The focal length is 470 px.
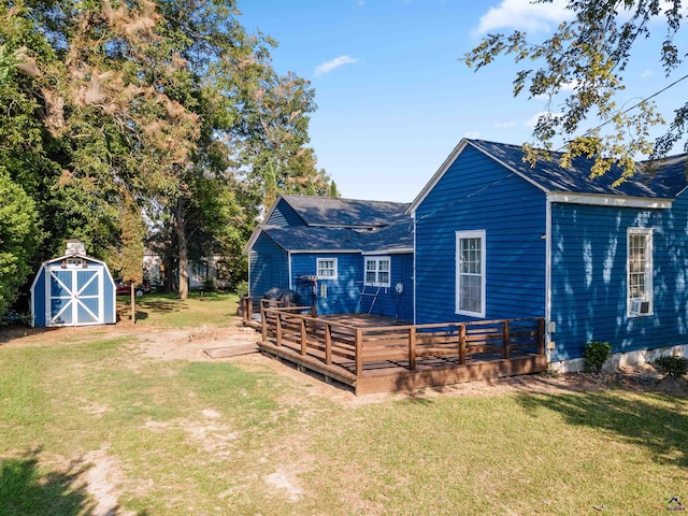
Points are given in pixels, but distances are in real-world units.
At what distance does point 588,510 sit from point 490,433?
6.95 ft

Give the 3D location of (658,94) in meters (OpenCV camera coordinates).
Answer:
(6.15, -3.21, 9.29)

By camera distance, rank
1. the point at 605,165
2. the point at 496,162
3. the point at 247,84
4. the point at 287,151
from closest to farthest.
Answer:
1. the point at 605,165
2. the point at 496,162
3. the point at 247,84
4. the point at 287,151

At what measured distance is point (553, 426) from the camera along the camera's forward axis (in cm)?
709

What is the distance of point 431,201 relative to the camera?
13.5 meters

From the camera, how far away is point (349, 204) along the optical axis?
90.8 ft

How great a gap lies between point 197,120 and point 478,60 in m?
17.5

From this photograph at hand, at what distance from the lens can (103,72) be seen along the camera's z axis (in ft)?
62.8

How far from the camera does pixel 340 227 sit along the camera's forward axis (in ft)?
79.8

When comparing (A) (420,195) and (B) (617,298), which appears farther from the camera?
(A) (420,195)

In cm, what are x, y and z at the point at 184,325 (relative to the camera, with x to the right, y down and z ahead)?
(-647, 272, 1923)

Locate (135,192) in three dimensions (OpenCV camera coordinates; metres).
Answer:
(-9.55, -2.99, 21.80)

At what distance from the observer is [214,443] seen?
6.47 m

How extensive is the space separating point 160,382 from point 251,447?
4.49m

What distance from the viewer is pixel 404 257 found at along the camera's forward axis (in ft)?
58.2

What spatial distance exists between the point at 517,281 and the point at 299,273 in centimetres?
1060

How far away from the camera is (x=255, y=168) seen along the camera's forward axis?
40.6m

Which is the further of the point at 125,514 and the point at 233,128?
the point at 233,128

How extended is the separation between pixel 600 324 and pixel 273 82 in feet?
127

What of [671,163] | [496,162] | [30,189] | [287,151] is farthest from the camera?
[287,151]

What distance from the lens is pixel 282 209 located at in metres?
27.0

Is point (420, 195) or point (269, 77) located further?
point (269, 77)

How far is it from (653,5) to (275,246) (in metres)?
15.1
